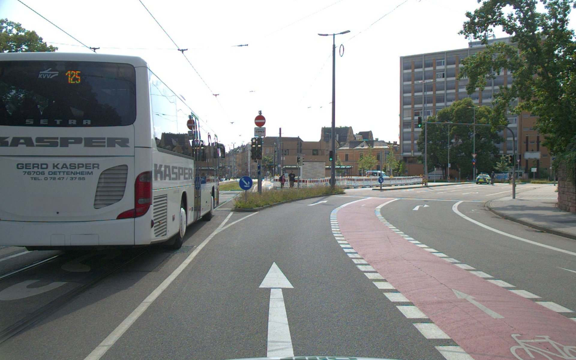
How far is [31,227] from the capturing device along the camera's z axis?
6.84m

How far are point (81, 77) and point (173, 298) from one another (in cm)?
334

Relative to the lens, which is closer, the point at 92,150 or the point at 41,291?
the point at 41,291

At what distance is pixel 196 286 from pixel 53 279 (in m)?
2.25

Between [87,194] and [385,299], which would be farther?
[87,194]

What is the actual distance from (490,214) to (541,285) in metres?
16.0

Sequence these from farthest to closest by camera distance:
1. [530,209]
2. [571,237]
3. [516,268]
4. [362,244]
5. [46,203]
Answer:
[530,209] → [571,237] → [362,244] → [516,268] → [46,203]

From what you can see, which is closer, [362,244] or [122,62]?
[122,62]

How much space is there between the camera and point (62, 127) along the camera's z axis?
6.82 m

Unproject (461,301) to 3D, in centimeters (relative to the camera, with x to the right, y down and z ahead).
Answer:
(213, 149, 612)

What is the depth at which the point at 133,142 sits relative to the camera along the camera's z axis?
697cm

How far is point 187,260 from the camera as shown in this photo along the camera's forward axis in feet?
28.5

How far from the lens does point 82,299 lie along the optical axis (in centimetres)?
603

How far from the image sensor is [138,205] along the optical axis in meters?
6.94

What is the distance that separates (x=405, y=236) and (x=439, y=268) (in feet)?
15.7

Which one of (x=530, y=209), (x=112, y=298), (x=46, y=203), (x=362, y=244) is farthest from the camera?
(x=530, y=209)

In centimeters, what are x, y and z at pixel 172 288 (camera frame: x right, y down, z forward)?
(-162, 142, 652)

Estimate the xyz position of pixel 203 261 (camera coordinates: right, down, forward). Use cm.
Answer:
(-158, 143, 859)

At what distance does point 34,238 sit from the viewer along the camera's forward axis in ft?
22.5

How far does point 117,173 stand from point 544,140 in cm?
2653

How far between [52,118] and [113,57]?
1.55m

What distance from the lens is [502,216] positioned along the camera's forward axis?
21.4 metres

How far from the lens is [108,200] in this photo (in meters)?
6.95
